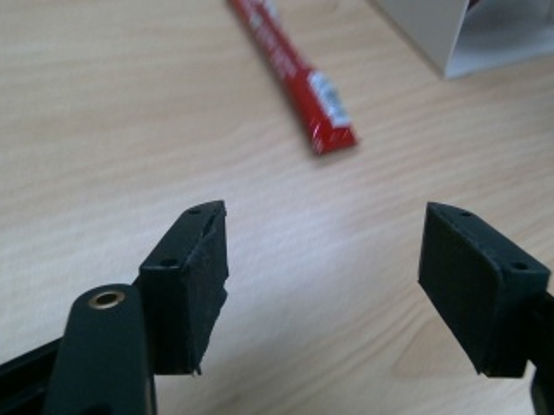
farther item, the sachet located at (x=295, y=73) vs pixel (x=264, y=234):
The sachet located at (x=295, y=73)
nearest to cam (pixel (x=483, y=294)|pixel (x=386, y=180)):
Pixel (x=483, y=294)
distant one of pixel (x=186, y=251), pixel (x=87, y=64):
Pixel (x=87, y=64)
